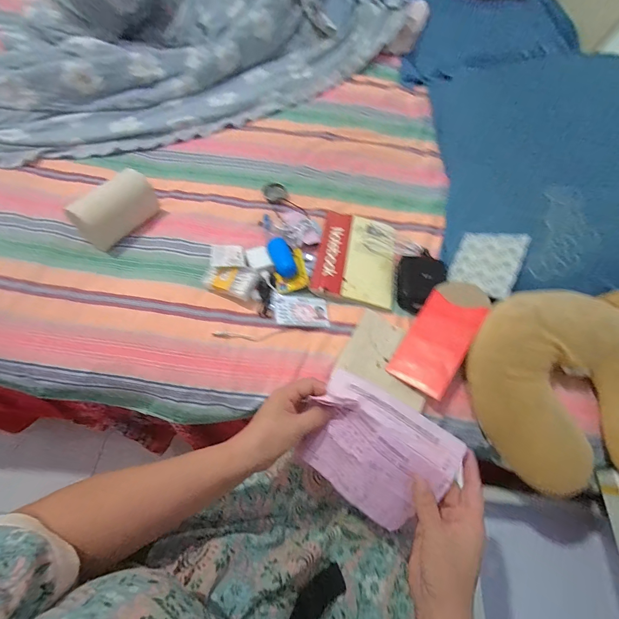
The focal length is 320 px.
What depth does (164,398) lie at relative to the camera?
48.7 centimetres

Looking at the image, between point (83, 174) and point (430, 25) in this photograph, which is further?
point (430, 25)

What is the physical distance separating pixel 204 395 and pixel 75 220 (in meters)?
0.347

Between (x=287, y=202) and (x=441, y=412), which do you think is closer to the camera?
(x=441, y=412)

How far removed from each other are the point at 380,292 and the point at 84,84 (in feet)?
2.460

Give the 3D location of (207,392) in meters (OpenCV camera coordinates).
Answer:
(-0.152, 0.124, 0.472)

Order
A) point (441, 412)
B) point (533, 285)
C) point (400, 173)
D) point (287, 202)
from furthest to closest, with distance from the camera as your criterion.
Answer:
point (400, 173)
point (287, 202)
point (533, 285)
point (441, 412)

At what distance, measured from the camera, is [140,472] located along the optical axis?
0.320 meters

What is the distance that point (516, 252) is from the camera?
20.59 inches

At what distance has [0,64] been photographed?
638 millimetres

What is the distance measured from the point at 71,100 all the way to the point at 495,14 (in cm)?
110.2

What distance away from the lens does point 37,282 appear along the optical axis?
514 mm

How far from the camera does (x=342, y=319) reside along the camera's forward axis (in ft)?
1.700

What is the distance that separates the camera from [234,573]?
34.0 centimetres

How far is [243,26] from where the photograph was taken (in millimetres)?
776

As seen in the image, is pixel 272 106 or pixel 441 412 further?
pixel 272 106

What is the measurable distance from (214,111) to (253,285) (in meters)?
0.491

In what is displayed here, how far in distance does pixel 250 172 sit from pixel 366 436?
601 mm

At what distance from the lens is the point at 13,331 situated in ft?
1.621

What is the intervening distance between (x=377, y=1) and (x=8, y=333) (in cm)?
119.0

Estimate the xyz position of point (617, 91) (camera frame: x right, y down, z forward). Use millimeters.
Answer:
(643, -455, 690)

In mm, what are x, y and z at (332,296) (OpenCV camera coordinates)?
(37, -21, 529)

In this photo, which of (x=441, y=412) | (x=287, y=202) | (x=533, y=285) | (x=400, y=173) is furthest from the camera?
(x=400, y=173)
